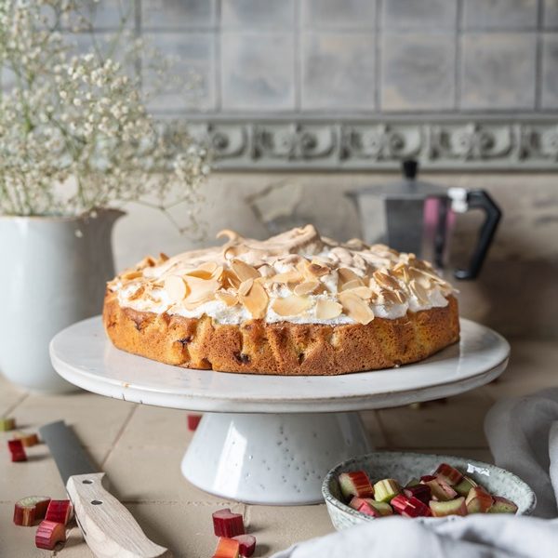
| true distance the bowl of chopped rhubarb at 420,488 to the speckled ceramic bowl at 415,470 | 4.8cm. |
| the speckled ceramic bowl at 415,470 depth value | 83.6cm. |
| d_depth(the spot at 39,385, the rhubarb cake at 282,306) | 30.6cm. |
